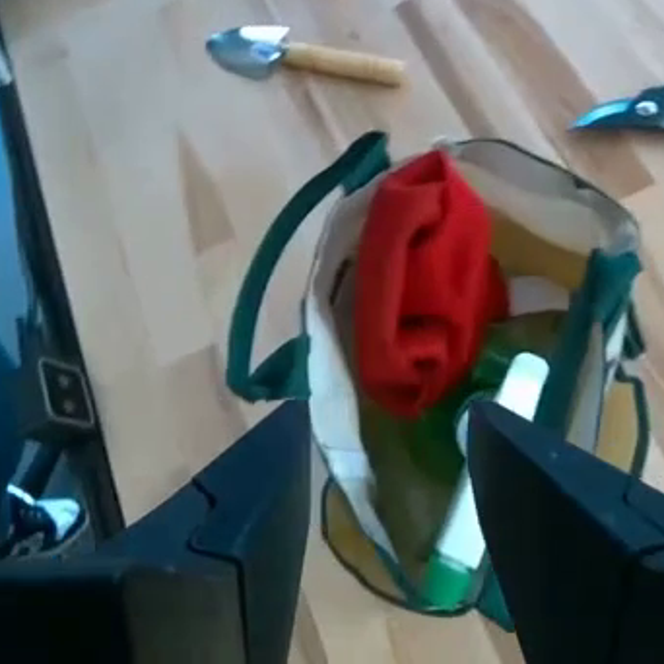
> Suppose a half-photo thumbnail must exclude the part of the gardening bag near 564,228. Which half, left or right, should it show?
left
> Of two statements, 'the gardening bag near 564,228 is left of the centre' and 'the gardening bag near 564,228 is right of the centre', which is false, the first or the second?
the first
